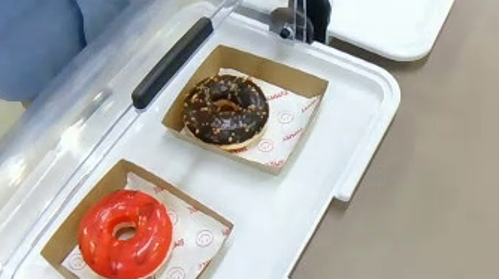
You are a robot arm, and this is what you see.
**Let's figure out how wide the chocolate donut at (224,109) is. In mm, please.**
The span of the chocolate donut at (224,109) from edge to edge is 90 millimetres.

